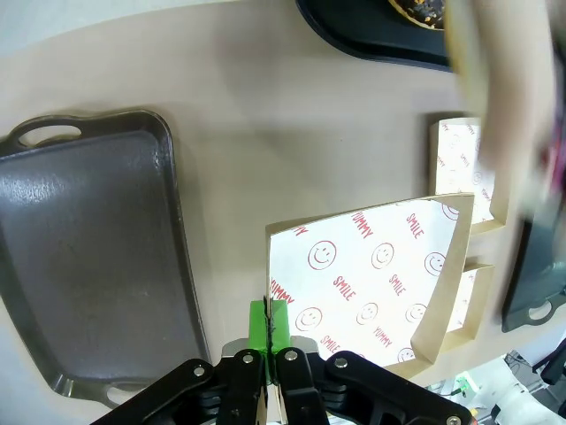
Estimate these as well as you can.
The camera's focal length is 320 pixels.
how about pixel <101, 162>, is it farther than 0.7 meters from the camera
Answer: No.
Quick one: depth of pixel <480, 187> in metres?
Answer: 0.374 meters.
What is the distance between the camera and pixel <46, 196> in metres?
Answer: 0.299 meters.
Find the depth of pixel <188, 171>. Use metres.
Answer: 0.321 meters.
